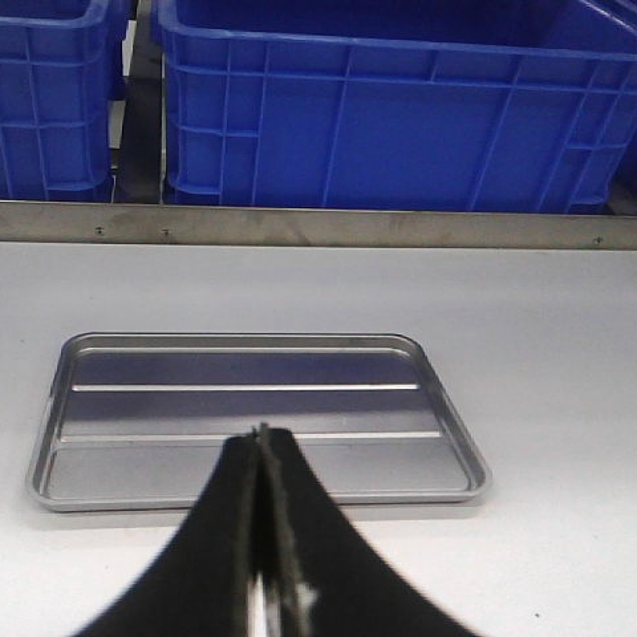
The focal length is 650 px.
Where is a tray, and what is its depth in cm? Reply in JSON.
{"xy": [227, 366], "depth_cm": 42.8}
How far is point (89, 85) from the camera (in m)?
0.516
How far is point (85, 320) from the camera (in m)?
0.469
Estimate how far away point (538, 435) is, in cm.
39.7
